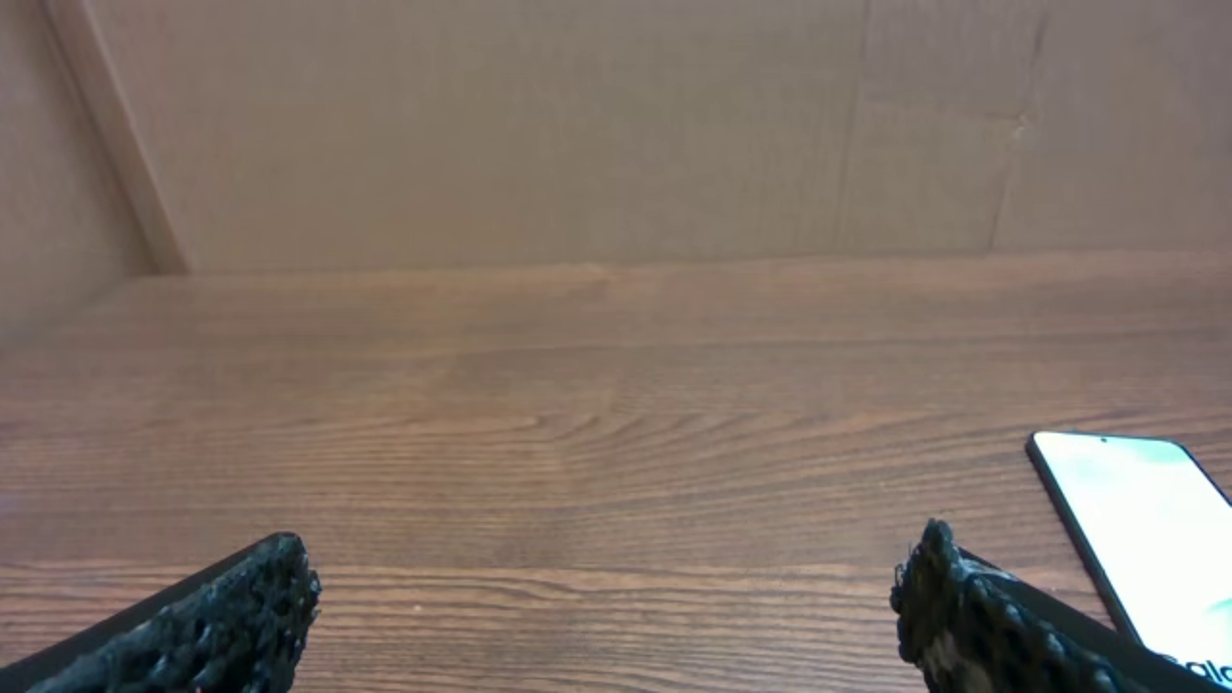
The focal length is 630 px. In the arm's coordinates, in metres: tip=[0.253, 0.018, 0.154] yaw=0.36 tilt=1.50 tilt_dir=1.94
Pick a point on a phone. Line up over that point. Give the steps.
Phone: at (1144, 509)
Going straight down, the gripper lands: below the image
Gap right in the image: about 0.252 m
Gap up in the image: about 0.157 m
Image right, in the arm's axes = (cos(yaw), sin(yaw)) = (cos(0.36), sin(0.36)) = (0.936, 0.352)
Image up, in the arm's axes = (-sin(yaw), cos(yaw)) = (-0.352, 0.936)
Move = gap right * image right + gap up * image up = 0.252 * (0.936, 0.352) + 0.157 * (-0.352, 0.936) = (0.181, 0.236) m
Goal = tip + move = (0.253, 0.018) + (0.181, 0.236) = (0.434, 0.254) m
Length of the move = sqrt(0.181^2 + 0.236^2) = 0.297 m
Lined up before the move (within 0.02 m)? 0.297 >= 0.02, so no
